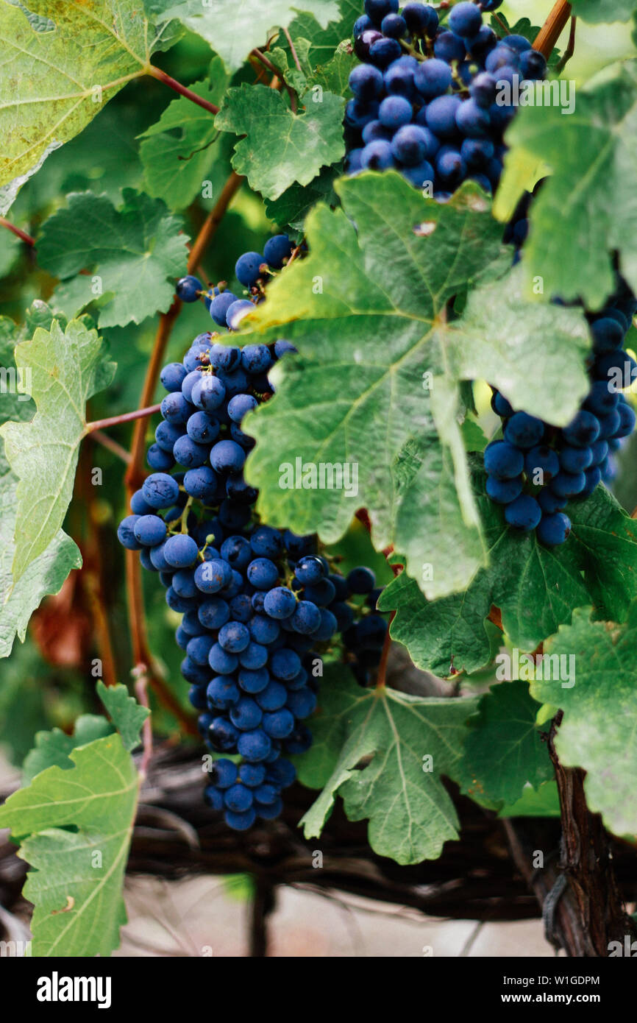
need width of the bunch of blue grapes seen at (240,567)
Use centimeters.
8.5
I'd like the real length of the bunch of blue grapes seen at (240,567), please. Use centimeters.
20.3
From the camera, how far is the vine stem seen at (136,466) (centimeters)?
51.6
